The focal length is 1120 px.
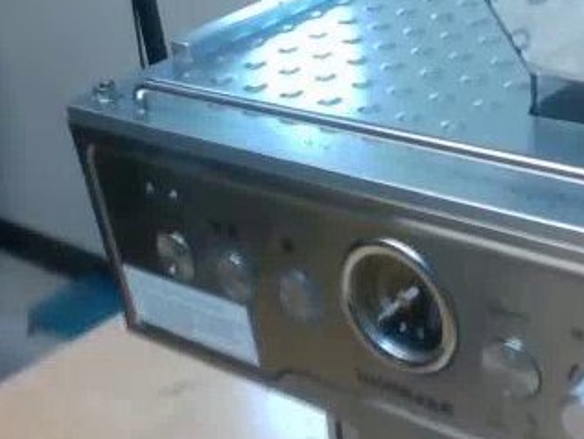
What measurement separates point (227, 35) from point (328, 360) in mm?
162

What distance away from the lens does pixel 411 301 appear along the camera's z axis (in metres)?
0.335

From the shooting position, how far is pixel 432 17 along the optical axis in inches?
18.42

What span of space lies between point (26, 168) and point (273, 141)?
7.638 feet

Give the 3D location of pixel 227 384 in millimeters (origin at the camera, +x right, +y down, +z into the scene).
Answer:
(-47, 120, 818)

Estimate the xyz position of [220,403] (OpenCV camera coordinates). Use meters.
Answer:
(-0.051, 0.131, 0.798)

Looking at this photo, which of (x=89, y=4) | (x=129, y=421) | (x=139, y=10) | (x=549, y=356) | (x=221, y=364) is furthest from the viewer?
(x=89, y=4)

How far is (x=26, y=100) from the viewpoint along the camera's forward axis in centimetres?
247.0

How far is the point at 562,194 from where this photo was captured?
0.987ft

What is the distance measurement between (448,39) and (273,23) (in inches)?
3.36

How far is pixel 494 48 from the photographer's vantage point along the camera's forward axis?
0.421m

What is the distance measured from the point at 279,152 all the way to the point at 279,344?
0.073 m

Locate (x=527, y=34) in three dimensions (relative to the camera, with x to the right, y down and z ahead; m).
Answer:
(0.072, -0.057, 0.347)

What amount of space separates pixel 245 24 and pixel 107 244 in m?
0.111

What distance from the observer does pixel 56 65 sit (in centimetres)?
232.3

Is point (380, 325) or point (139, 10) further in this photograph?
point (139, 10)

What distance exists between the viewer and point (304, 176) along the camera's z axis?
347mm

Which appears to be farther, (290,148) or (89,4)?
(89,4)

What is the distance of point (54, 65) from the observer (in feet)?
7.640

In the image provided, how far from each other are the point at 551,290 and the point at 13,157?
2441 millimetres

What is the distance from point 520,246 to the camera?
29.7 centimetres

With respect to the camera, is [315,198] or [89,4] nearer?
[315,198]

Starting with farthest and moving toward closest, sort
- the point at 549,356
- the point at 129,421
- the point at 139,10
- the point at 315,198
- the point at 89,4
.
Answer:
the point at 89,4 > the point at 139,10 > the point at 129,421 > the point at 315,198 > the point at 549,356
